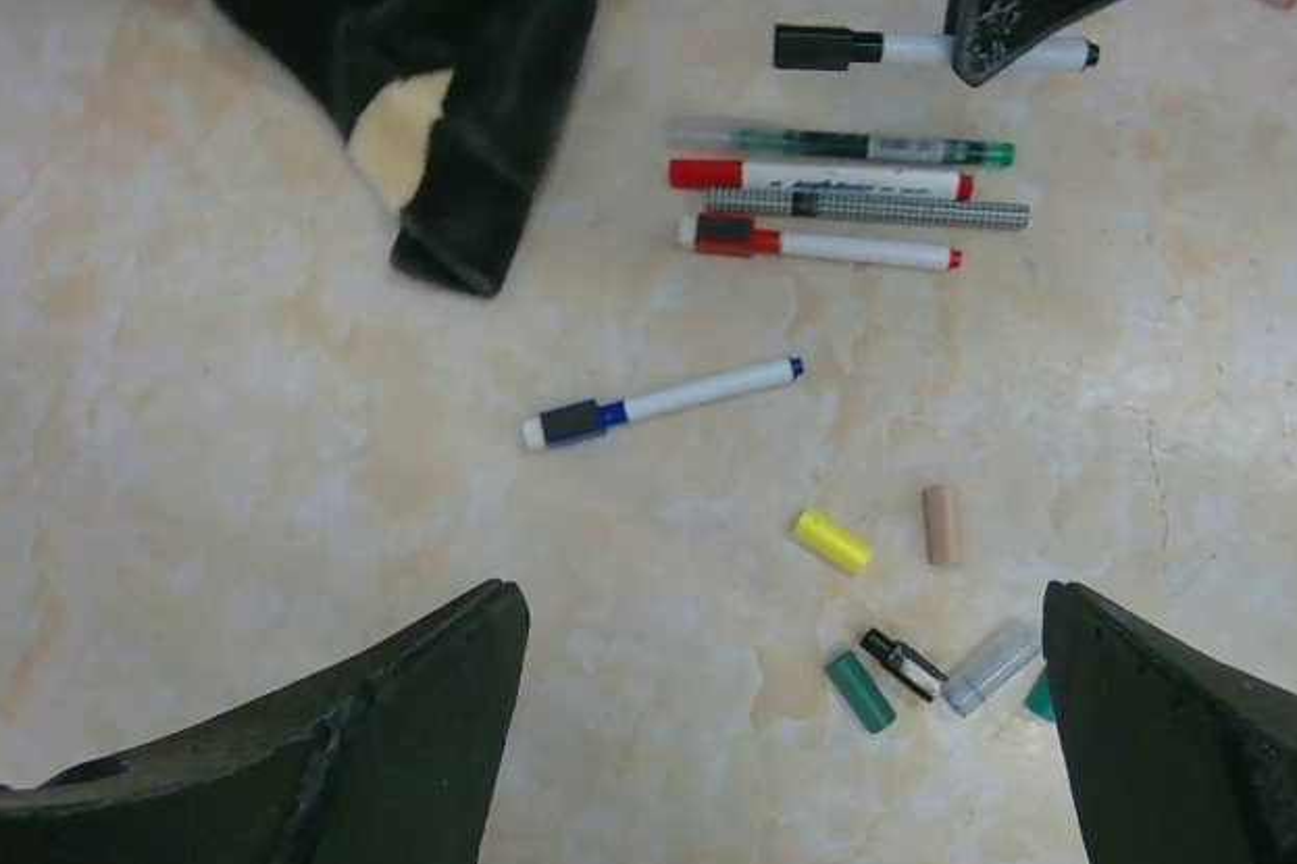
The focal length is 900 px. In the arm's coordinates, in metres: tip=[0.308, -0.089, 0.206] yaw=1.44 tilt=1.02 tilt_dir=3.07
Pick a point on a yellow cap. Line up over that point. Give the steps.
Yellow cap: at (819, 531)
Going straight down, the gripper lands at: (831, 621)
Error right in the picture: about -0.004 m
Error up in the picture: about 0.034 m
Picture right, in the arm's axes = (cos(yaw), sin(yaw)) = (cos(1.44), sin(1.44)) = (0.130, 0.991)
Picture up, in the arm's axes = (-sin(yaw), cos(yaw)) = (-0.991, 0.130)
Move = error right * picture right + error up * picture up = -0.004 * (0.130, 0.991) + 0.034 * (-0.991, 0.130) = (-0.034, 0.000) m
Goal = tip + move = (0.308, -0.089) + (-0.034, 0.000) = (0.274, -0.089) m
Length of the move = sqrt((-0.034)^2 + 0.000^2) = 0.034 m
Lined up before moving (within 0.02 m)? 0.034 >= 0.02, so no
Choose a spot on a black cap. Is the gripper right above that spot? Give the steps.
Black cap: at (812, 48)
Going straight down, the gripper lands at: (831, 621)
Error right in the picture: about 0.000 m
Error up in the picture: about 0.172 m
Picture right, in the arm's axes = (cos(yaw), sin(yaw)) = (cos(1.44), sin(1.44)) = (0.130, 0.991)
Picture up, in the arm's axes = (-sin(yaw), cos(yaw)) = (-0.991, 0.130)
Move = error right * picture right + error up * picture up = 0.000 * (0.130, 0.991) + 0.172 * (-0.991, 0.130) = (-0.170, 0.022) m
Goal = tip + move = (0.308, -0.089) + (-0.170, 0.022) = (0.138, -0.067) m
Length of the move = sqrt((-0.170)^2 + 0.022^2) = 0.171 m
Lined up (within 0.02 m)? 0.171 >= 0.02, so no
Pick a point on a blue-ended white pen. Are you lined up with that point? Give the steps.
Blue-ended white pen: at (573, 423)
Going straight down, the gripper lands at: (831, 621)
Error right in the picture: about -0.098 m
Error up in the picture: about 0.075 m
Picture right, in the arm's axes = (cos(yaw), sin(yaw)) = (cos(1.44), sin(1.44)) = (0.130, 0.991)
Picture up, in the arm's axes = (-sin(yaw), cos(yaw)) = (-0.991, 0.130)
Move = error right * picture right + error up * picture up = -0.098 * (0.130, 0.991) + 0.075 * (-0.991, 0.130) = (-0.087, -0.087) m
Goal = tip + move = (0.308, -0.089) + (-0.087, -0.087) = (0.221, -0.176) m
Length of the move = sqrt((-0.087)^2 + (-0.087)^2) = 0.123 m
Lined up (within 0.02 m)? 0.123 >= 0.02, so no
